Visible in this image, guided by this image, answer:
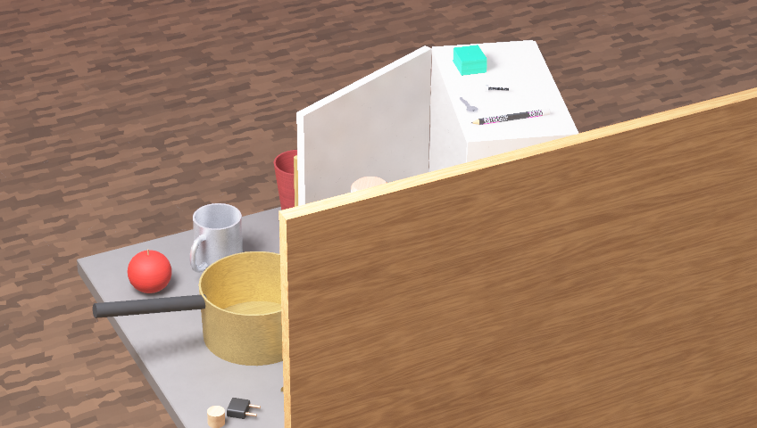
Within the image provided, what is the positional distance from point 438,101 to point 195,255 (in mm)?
472

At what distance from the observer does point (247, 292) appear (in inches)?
119.49

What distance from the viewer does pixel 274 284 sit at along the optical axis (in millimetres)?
3025

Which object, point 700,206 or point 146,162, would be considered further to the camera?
point 146,162

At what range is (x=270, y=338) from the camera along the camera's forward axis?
288.8cm

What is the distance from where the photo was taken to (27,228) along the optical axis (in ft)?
14.854

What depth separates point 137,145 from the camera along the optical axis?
4.846m

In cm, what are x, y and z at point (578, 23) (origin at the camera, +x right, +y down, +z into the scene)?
(56.1, -53.3, 541.8)

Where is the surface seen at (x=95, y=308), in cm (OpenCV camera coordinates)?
(-41.4, 13.8, 283.0)

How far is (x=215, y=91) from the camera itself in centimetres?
508.1

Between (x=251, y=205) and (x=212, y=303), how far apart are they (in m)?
1.742

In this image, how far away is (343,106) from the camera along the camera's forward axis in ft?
9.809

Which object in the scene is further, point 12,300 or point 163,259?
point 12,300

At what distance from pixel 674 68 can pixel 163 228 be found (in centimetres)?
152.2

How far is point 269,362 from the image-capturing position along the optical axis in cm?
291.3

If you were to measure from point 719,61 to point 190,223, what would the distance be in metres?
1.585

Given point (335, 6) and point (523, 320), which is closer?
point (523, 320)
